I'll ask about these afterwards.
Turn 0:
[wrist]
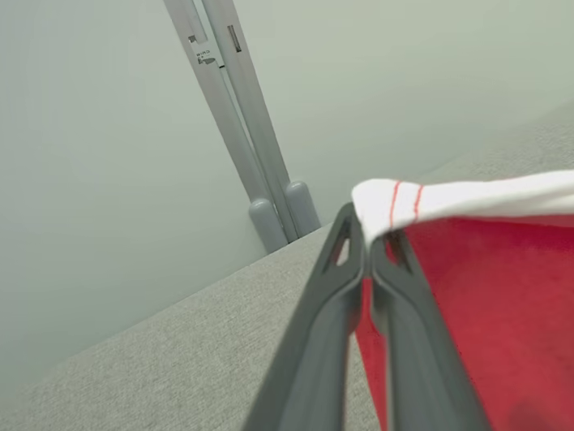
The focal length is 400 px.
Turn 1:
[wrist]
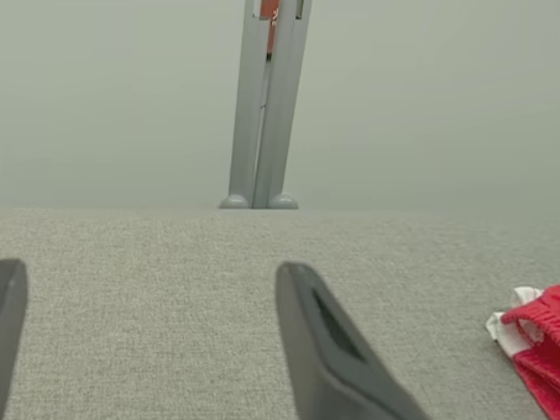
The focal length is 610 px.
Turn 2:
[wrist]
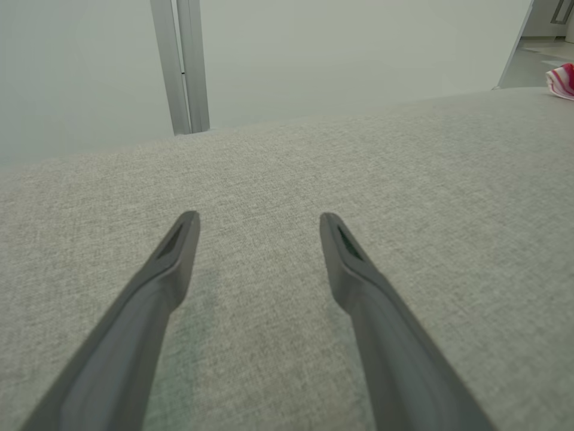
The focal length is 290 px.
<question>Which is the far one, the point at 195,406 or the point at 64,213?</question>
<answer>the point at 64,213</answer>
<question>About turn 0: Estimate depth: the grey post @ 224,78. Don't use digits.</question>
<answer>fifty-five centimetres</answer>
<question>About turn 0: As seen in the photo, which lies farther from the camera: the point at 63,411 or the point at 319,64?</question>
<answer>the point at 319,64</answer>
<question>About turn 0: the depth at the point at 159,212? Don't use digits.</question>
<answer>sixty-one centimetres</answer>
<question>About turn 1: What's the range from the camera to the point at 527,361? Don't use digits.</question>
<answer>thirty-two centimetres</answer>
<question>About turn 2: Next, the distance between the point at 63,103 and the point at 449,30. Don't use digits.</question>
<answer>eighty-seven centimetres</answer>
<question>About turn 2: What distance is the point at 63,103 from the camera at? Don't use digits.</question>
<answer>forty-two centimetres</answer>
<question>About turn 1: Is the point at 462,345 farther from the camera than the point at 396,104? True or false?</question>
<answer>false</answer>
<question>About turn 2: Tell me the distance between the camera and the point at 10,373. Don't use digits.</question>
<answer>eight centimetres</answer>
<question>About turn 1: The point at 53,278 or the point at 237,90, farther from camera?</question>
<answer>the point at 237,90</answer>
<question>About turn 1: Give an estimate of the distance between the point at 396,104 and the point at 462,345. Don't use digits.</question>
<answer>fifty-two centimetres</answer>
